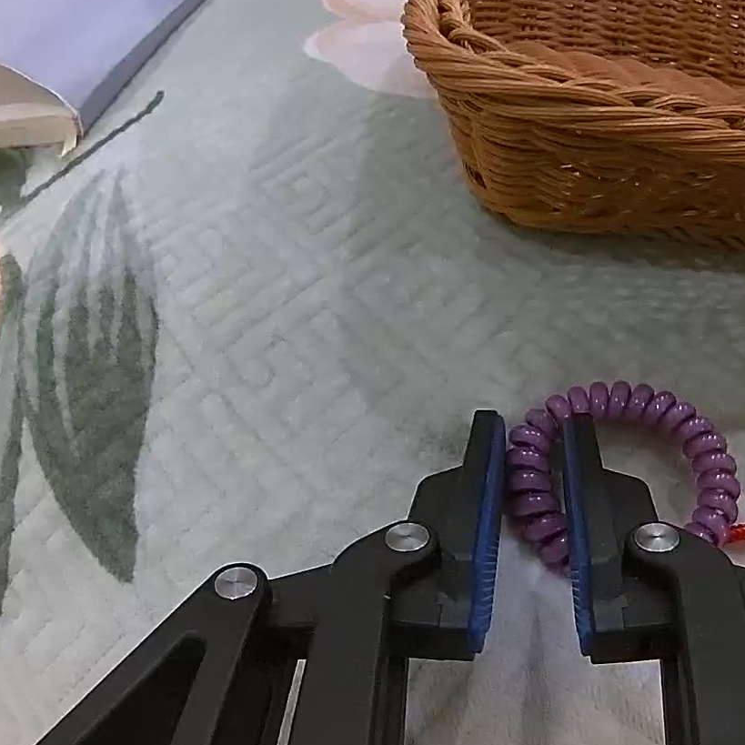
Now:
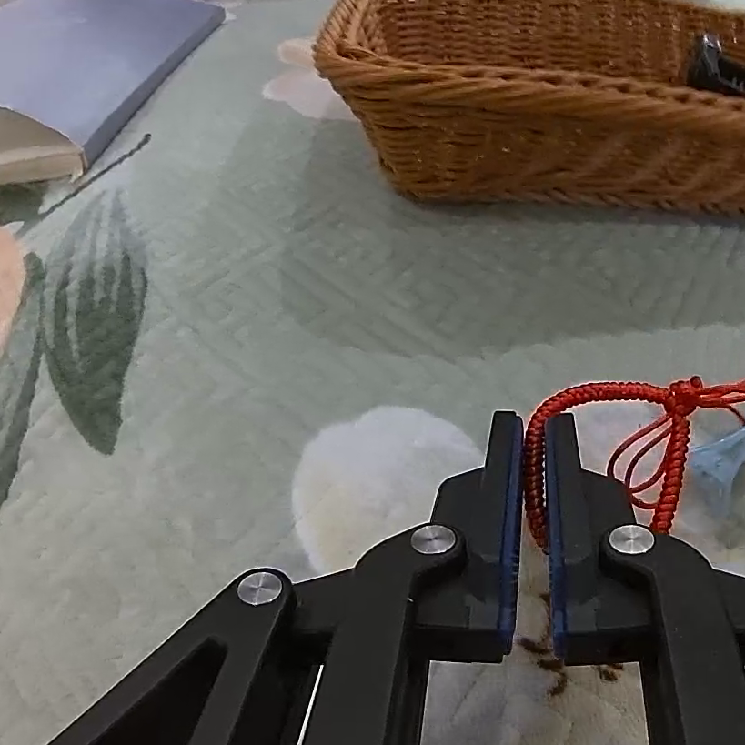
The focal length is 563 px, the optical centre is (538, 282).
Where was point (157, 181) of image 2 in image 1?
[170, 163]
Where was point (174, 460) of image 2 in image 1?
hidden
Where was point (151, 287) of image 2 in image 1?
[163, 331]
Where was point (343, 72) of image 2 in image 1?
[459, 70]
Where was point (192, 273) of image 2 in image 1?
[218, 312]
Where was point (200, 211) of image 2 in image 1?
[226, 214]
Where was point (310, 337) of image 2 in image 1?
[387, 426]
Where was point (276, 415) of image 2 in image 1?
hidden
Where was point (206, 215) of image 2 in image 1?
[234, 221]
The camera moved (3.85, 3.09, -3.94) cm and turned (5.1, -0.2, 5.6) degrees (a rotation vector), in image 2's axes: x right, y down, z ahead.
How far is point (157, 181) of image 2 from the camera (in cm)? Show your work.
In image 1: (170, 163)
Lens distortion: too large to triangulate
Estimated depth ≈ 20.6 cm
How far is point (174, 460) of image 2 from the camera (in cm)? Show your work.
In image 1: hidden, so can't triangulate
Estimated depth ≈ 11.9 cm
